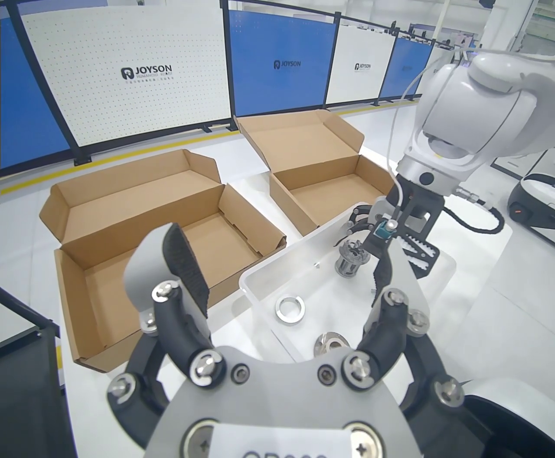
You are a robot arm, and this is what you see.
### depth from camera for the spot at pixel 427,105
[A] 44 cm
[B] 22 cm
[B]

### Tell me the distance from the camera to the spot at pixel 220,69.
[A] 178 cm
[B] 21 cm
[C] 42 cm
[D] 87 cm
[A]

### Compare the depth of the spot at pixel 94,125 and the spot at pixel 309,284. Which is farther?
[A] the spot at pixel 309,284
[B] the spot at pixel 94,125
[B]

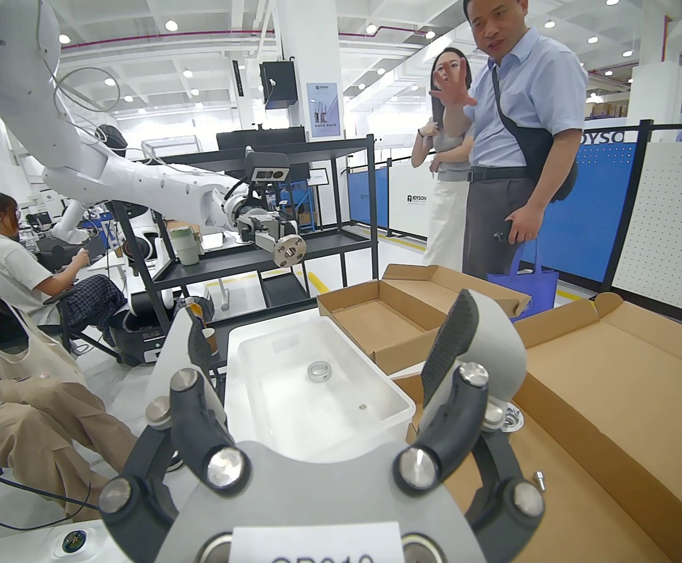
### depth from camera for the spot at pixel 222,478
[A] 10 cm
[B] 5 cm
[B]

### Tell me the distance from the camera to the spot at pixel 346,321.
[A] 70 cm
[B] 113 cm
[A]

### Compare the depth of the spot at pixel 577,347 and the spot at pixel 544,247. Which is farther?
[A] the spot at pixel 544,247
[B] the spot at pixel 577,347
[A]

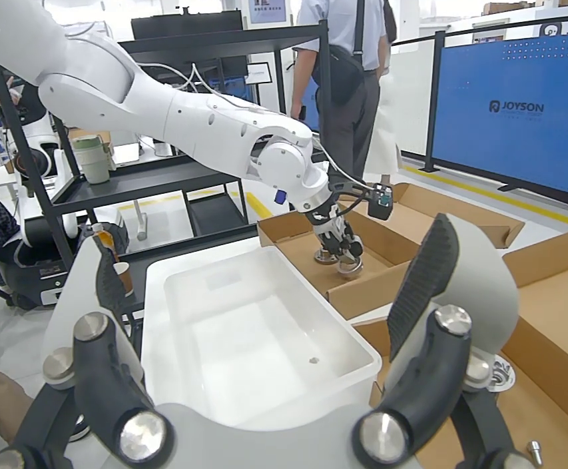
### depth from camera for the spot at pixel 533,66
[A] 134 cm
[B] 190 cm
[B]

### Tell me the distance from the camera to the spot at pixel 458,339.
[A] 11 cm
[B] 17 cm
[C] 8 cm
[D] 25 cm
[C]

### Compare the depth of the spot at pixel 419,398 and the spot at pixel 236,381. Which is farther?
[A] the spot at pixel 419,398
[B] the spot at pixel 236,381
[B]

